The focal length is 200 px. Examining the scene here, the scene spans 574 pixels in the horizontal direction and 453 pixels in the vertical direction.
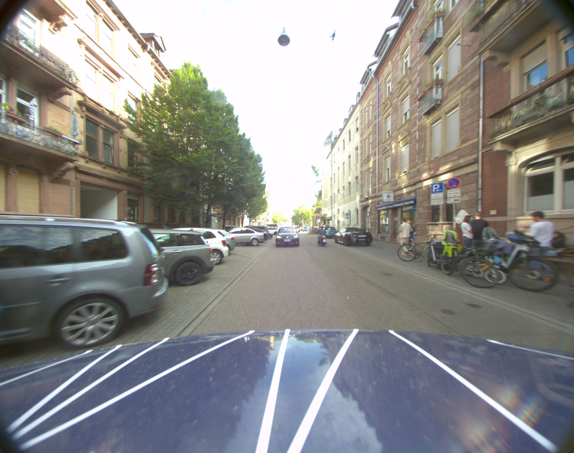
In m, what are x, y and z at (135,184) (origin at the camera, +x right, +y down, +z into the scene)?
(-11.77, -3.43, 15.51)

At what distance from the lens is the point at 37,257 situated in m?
2.35

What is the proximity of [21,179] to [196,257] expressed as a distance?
422 inches

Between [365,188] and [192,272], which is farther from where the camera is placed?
[365,188]

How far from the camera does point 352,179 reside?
25.8m

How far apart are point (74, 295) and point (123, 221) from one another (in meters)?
15.2

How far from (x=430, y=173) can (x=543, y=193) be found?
432cm

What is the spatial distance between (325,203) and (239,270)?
3727 centimetres

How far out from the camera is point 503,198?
7.57 m

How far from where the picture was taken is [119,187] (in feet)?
46.2

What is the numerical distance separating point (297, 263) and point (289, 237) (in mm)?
6142

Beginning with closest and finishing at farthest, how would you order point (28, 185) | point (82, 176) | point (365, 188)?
point (28, 185) → point (82, 176) → point (365, 188)

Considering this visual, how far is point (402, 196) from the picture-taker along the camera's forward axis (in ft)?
47.1

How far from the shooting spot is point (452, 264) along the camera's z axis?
6082 mm

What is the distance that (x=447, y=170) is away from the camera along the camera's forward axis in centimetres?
988

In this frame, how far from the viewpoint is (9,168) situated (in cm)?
848

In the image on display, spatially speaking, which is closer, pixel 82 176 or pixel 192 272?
pixel 192 272

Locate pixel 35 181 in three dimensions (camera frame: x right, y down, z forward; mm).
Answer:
(-11893, -2231, 9480)

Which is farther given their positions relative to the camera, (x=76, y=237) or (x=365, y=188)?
(x=365, y=188)

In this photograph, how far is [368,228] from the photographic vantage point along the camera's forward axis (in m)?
20.8

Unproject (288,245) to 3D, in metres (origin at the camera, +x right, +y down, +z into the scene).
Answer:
(0.01, 1.26, 15.08)

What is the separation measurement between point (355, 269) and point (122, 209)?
16112mm

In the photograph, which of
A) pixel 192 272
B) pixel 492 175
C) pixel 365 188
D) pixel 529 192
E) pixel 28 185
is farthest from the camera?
pixel 365 188
